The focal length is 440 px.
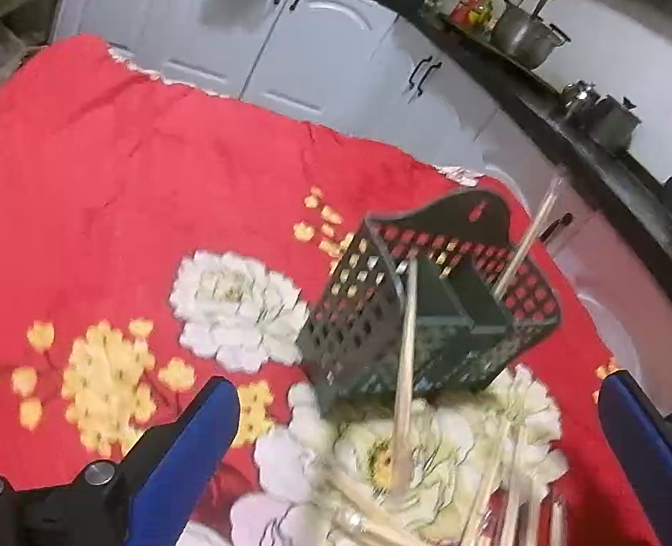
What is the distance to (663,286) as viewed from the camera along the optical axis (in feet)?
1.673

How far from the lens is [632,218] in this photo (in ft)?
1.851

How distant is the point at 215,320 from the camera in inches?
12.44

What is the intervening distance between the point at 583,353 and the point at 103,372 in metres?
0.537

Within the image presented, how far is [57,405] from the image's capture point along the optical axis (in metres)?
0.216

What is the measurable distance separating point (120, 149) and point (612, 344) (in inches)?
28.02

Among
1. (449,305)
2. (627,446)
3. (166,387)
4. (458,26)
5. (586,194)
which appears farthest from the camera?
(458,26)

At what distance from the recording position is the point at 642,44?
3.573ft

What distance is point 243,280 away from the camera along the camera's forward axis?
353mm

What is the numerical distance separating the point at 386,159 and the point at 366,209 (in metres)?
0.162

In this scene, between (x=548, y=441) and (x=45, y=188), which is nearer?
(x=45, y=188)

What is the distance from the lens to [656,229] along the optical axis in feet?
1.940

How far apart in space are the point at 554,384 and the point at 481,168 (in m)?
0.638

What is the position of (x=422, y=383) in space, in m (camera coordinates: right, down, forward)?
(0.068, 0.090, 0.345)

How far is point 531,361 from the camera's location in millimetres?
451

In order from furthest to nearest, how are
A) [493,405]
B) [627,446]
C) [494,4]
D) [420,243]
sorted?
[494,4], [493,405], [420,243], [627,446]

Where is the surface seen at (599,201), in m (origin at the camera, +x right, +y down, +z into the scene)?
(0.434, -0.121, 0.637)

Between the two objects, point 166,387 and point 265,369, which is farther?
point 265,369

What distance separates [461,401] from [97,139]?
1.401ft

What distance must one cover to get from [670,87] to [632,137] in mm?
220

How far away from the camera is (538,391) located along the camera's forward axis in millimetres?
419

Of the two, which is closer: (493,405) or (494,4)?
(493,405)

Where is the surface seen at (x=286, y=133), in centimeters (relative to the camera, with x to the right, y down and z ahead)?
(-7.0, -18.3, 56.3)
